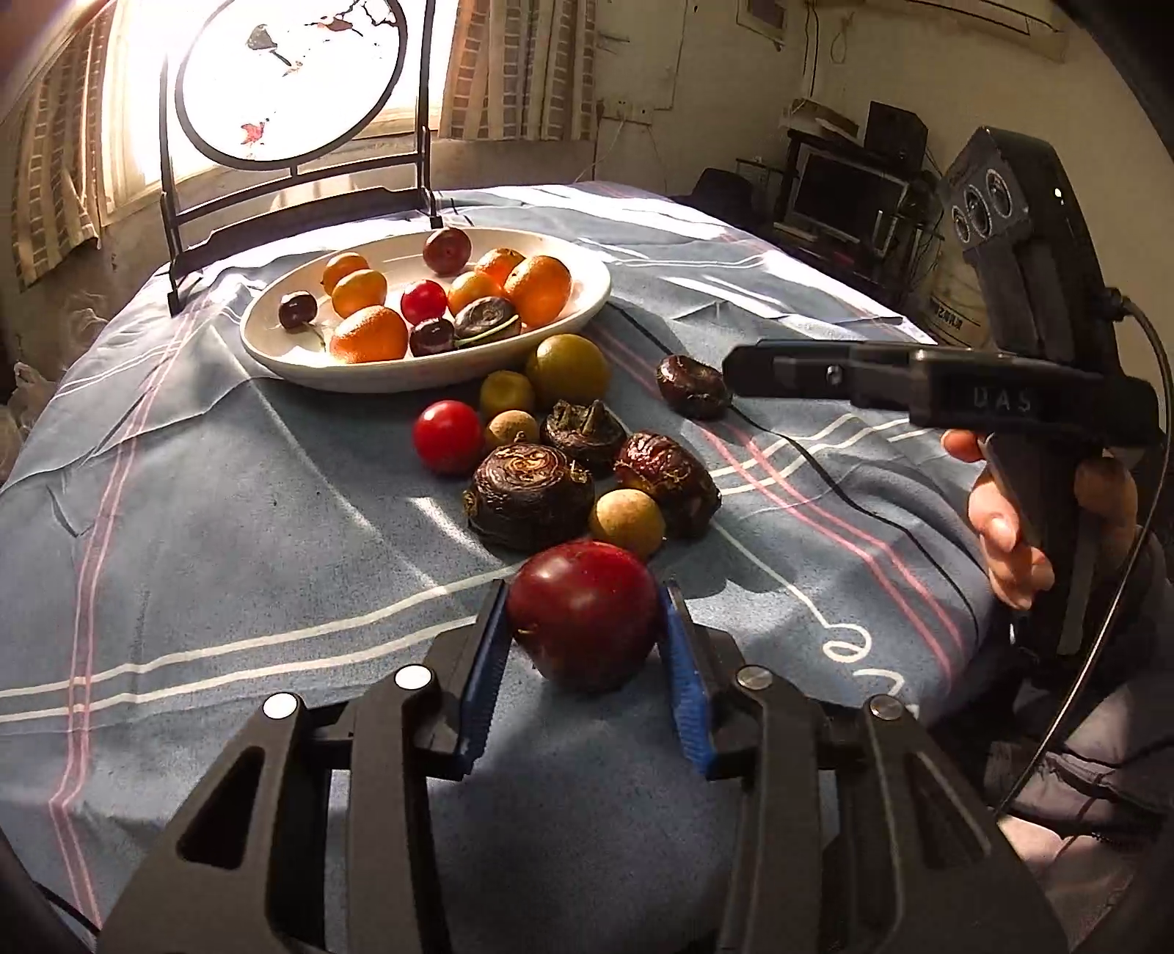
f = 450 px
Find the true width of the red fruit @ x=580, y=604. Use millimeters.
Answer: I'd say 36 millimeters.
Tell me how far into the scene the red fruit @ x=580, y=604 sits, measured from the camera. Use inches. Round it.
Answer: 4 inches, roughly.
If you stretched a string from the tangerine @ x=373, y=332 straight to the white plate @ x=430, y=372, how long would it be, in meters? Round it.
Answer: Roughly 0.04 meters in a straight line.
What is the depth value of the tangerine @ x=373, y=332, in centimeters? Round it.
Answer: Approximately 20 centimeters.
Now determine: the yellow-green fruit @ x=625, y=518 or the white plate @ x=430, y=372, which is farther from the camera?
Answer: It would be the white plate.
